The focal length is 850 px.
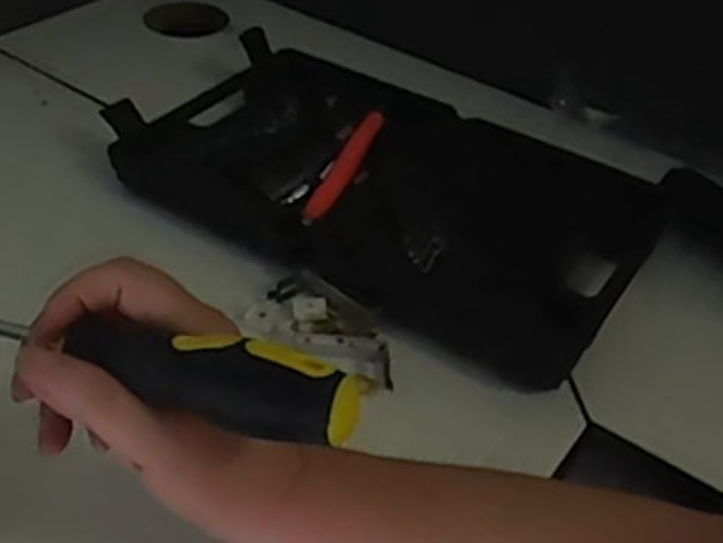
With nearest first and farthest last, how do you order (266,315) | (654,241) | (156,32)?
(266,315) < (654,241) < (156,32)

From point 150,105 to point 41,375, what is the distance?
17.63 inches

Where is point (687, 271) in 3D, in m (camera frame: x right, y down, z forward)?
(0.203, 0.000, 0.543)

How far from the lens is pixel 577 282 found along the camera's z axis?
556mm

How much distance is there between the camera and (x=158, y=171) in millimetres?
570

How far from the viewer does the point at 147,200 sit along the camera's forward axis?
0.567m

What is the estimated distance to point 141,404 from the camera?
0.274m

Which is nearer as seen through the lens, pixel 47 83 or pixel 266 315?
pixel 266 315

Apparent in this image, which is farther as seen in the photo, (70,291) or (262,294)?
(262,294)

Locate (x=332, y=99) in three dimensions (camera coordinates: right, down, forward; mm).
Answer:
(-24, -135, 671)

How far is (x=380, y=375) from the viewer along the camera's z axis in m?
0.472

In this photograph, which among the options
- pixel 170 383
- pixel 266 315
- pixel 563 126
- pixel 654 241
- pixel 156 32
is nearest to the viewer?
pixel 170 383

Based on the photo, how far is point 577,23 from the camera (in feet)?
2.498

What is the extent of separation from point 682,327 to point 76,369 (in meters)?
0.394

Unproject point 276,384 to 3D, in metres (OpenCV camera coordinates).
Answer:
(-0.026, 0.035, 0.258)

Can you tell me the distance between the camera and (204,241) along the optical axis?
54.9 centimetres

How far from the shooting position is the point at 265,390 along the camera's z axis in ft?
0.849

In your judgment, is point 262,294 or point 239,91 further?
point 239,91

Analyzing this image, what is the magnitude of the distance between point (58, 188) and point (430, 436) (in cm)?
30.3

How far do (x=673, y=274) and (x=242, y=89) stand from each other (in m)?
0.352

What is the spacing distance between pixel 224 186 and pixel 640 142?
33.1 centimetres

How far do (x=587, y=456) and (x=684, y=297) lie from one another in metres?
0.140

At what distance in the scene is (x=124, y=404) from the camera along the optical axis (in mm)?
274
